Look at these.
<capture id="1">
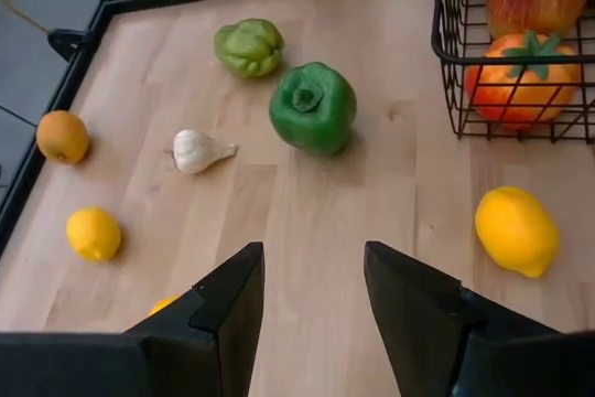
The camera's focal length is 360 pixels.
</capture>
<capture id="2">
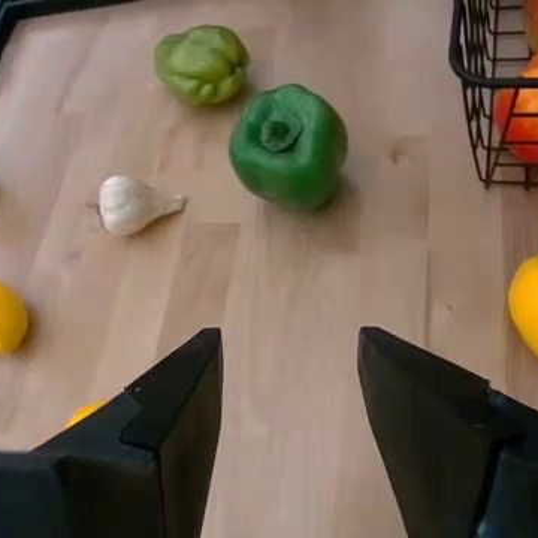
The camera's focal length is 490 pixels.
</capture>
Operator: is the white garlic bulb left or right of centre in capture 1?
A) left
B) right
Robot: A
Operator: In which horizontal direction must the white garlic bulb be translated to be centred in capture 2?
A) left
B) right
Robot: B
